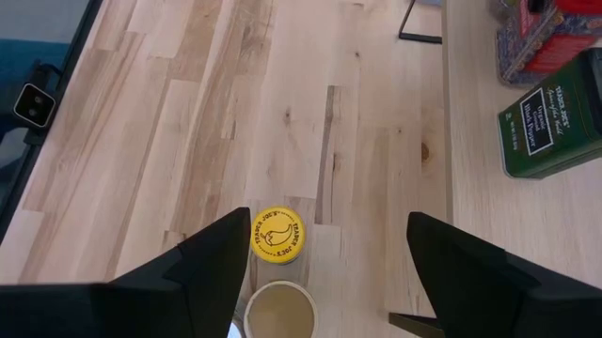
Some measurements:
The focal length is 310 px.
lateral/vertical alignment correction for the yellow lid
=> Just 32 mm to the left and 82 mm down.
How far ahead, along the approach direction, is the yellow lid from the gripper fingers?
=> 132 mm ahead.
